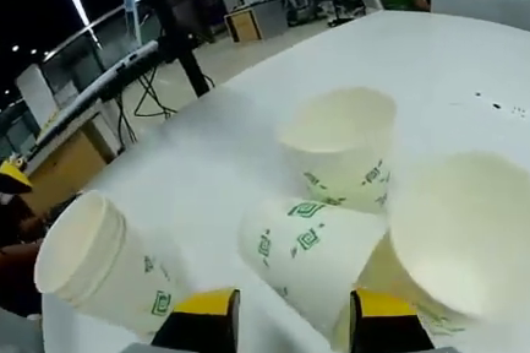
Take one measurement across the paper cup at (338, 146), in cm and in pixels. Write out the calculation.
Actual size ≈ 6.3 cm
Endpoints: (281, 141), (389, 151)
Size in the image = sqrt((389 - 281)^2 + (151 - 141)^2) = 108 px
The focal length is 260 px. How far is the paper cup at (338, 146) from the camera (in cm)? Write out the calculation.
Distance = focal length * actual size / size in the image = 260 * 6.3 / 108 = 15.2 cm
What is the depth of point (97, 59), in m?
3.973
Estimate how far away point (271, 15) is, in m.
4.053
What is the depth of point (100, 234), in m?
0.097
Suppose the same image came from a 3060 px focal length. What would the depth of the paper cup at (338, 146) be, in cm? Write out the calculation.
Distance = focal length * actual size / size in the image = 3060 * 6.3 / 108 = 178.5 cm
